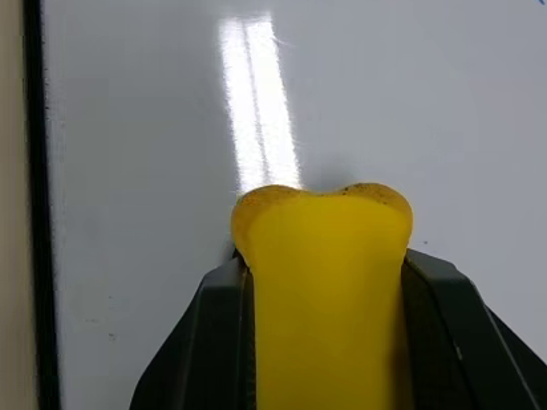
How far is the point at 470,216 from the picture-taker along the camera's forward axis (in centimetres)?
12.2

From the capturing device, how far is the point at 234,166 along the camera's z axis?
11.8 centimetres

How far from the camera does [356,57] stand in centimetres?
12.9

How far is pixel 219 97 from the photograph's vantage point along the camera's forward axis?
122mm

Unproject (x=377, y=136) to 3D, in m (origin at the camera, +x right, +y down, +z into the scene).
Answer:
(0.025, -0.016, 0.125)

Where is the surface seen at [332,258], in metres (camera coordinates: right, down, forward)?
(0.010, 0.009, 0.090)

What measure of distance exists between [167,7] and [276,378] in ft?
0.294

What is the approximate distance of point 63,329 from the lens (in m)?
0.106

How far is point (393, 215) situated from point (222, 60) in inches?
2.24

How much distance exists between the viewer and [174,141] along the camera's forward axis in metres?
0.118

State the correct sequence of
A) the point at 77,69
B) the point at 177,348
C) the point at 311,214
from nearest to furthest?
the point at 177,348 < the point at 311,214 < the point at 77,69

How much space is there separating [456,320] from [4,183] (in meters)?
0.094

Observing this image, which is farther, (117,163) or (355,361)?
(117,163)

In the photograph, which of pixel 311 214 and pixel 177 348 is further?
pixel 311 214

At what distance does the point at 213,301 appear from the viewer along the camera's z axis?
79mm

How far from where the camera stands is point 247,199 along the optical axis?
0.096m

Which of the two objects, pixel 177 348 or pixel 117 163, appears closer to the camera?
pixel 177 348

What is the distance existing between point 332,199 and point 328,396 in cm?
3.4

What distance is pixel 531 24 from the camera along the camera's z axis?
0.453 feet

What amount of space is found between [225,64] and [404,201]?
0.055 meters

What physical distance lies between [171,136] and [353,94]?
0.044 m

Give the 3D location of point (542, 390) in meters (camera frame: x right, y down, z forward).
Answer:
(0.033, 0.023, 0.064)

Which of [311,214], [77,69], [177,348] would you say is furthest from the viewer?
[77,69]
